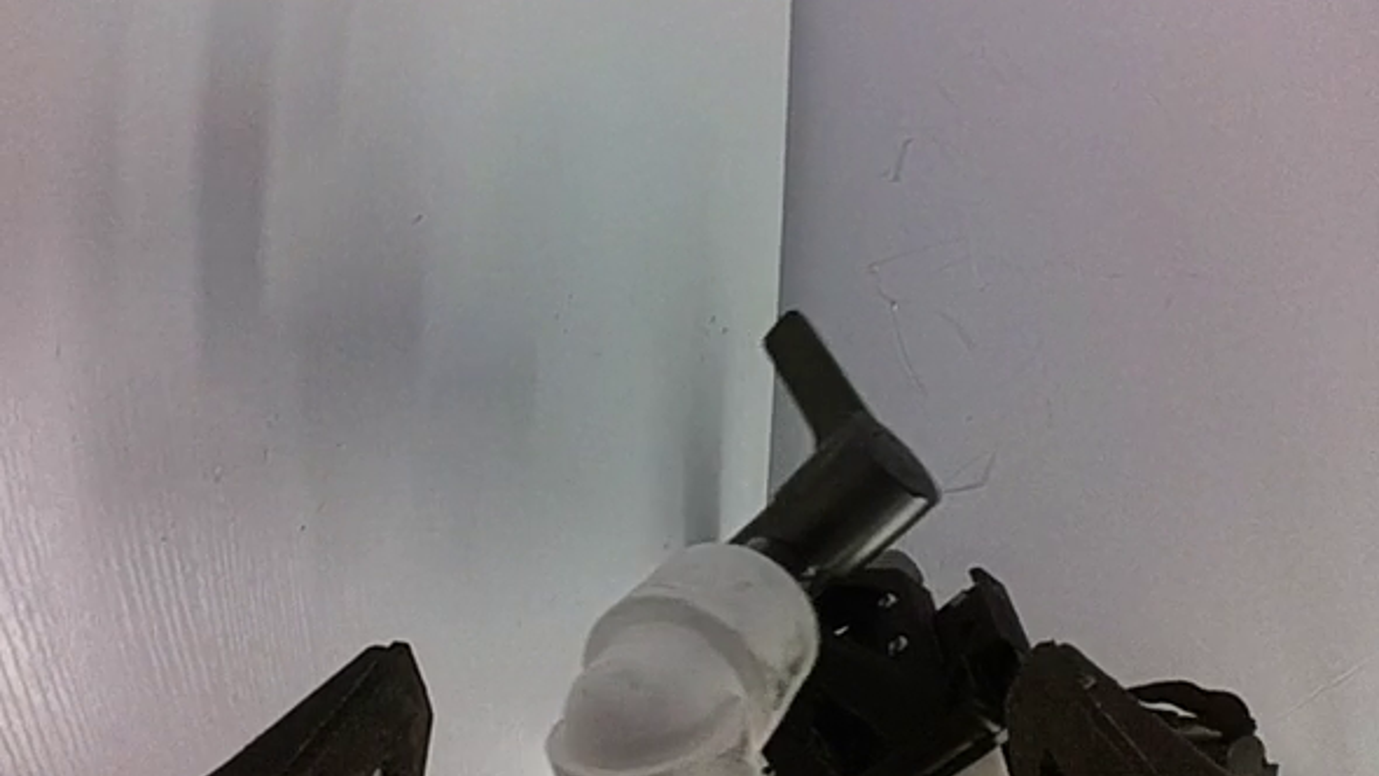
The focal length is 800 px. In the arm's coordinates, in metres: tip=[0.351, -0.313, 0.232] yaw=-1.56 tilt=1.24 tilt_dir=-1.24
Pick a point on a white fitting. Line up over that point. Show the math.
White fitting: at (697, 662)
Going straight down, the gripper lands at: (24, 429)
Error right in the picture ≈ 0.020 m
Error up in the picture ≈ -0.012 m
Picture right, in the arm's axes = (cos(yaw), sin(yaw)) = (cos(-1.56), sin(-1.56)) = (0.011, -1.000)
Picture up, in the arm's axes = (-sin(yaw), cos(yaw)) = (1.000, 0.011)
Move = error right * picture right + error up * picture up = 0.020 * (0.011, -1.000) + (-0.012) * (1.000, 0.011) = (-0.012, -0.020) m
New position = tip + move = (0.351, -0.313) + (-0.012, -0.020) = (0.339, -0.333) m
Distance to move = sqrt((-0.012)^2 + (-0.020)^2) = 0.023 m
Lined up to begin with (within 0.02 m)? 0.023 >= 0.02, so no
